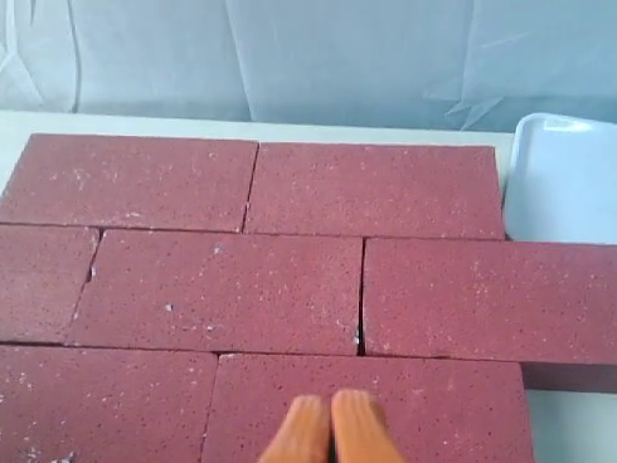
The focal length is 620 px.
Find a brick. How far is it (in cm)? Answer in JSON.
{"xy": [311, 189], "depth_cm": 59.8}
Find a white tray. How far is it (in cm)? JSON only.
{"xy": [588, 181], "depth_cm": 66.0}
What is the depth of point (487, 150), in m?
0.62
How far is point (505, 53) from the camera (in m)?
0.65
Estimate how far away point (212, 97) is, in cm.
73.2
